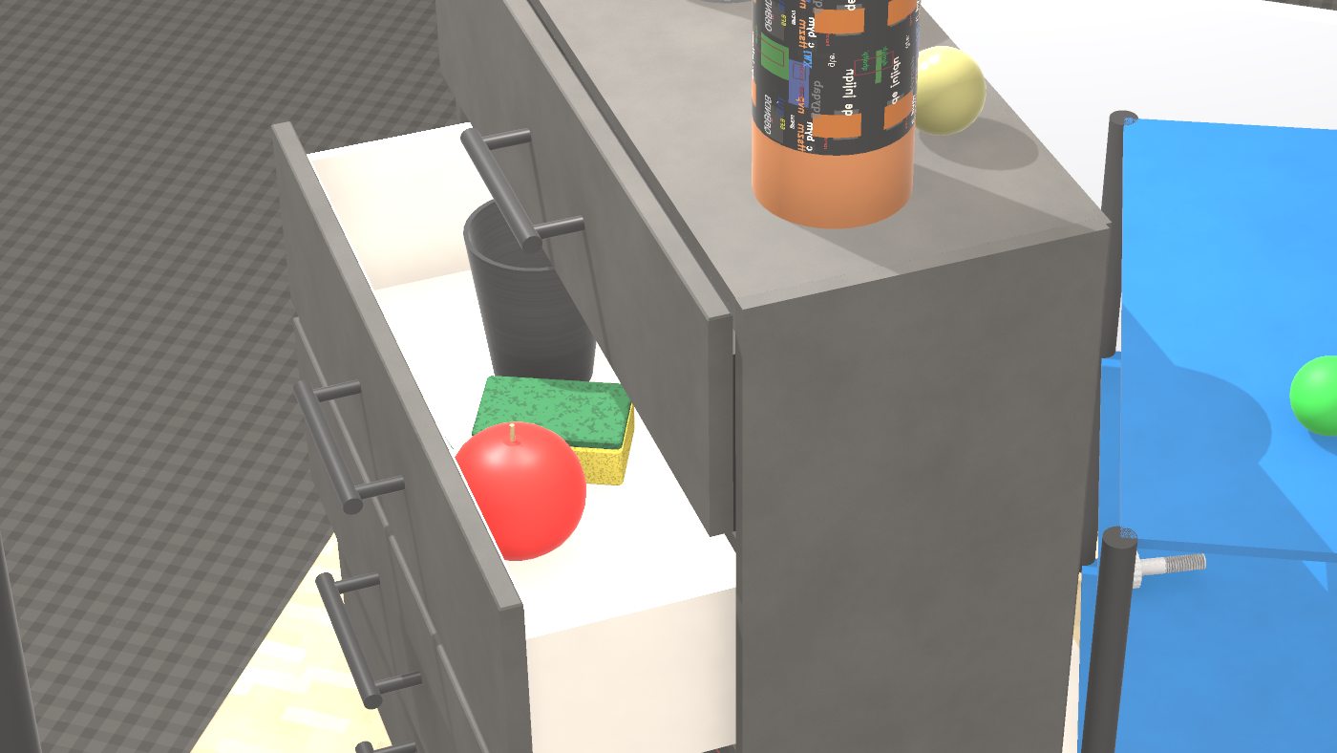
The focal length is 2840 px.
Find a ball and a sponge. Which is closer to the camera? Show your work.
Ball: at (947, 91), depth ≈ 134.7 cm
Sponge: at (569, 416), depth ≈ 160.4 cm
Depths: 134.7 < 160.4
Answer: ball
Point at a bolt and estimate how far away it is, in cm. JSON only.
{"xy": [1166, 566], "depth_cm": 168.5}
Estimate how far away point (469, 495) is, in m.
1.401
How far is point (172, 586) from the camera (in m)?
2.945
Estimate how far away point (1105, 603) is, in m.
1.469
